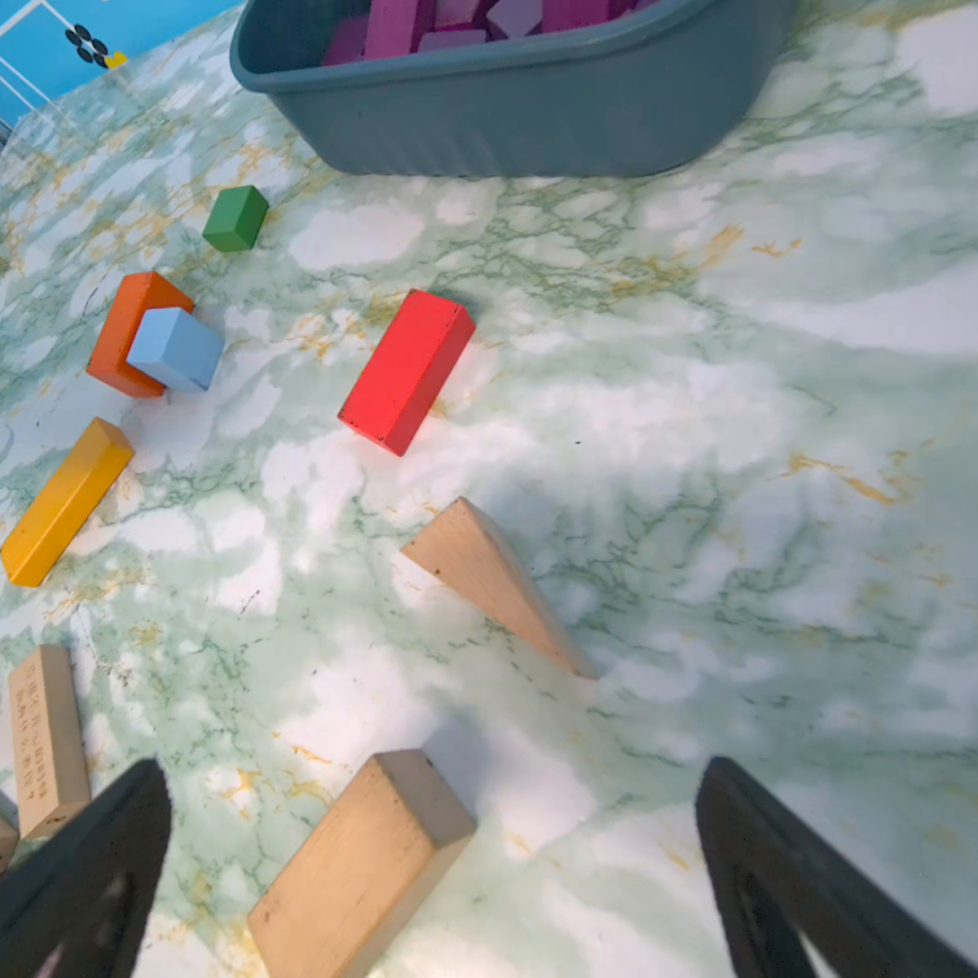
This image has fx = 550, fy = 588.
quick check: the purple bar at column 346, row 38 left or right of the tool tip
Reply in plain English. The answer is left.
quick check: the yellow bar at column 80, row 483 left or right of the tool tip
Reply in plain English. The answer is left.
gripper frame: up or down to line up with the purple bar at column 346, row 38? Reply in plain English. To aim directly at the purple bar at column 346, row 38, the end effector must shift, in its own frame, up.
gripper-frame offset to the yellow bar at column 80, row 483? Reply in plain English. The gripper should go 18.3 cm left, 4.5 cm down and 19.7 cm forward.
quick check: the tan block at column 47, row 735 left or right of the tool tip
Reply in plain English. The answer is left.
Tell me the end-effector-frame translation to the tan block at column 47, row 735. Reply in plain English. The fingertips will meet the tan block at column 47, row 735 after a gripper-frame move of 16.4 cm left, 11.4 cm down and 10.4 cm forward.
